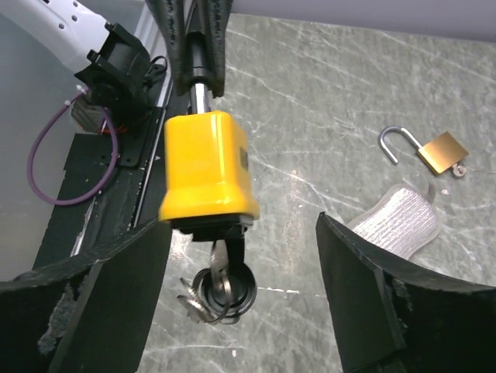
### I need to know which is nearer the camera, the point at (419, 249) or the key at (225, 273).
The key at (225, 273).

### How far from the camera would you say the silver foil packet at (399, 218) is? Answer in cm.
44.4 cm.

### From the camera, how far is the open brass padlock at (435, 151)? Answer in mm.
488 mm.

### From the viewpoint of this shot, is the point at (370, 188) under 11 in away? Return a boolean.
False

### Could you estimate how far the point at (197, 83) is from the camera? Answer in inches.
4.4 in.

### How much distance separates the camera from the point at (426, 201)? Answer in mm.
456 mm.

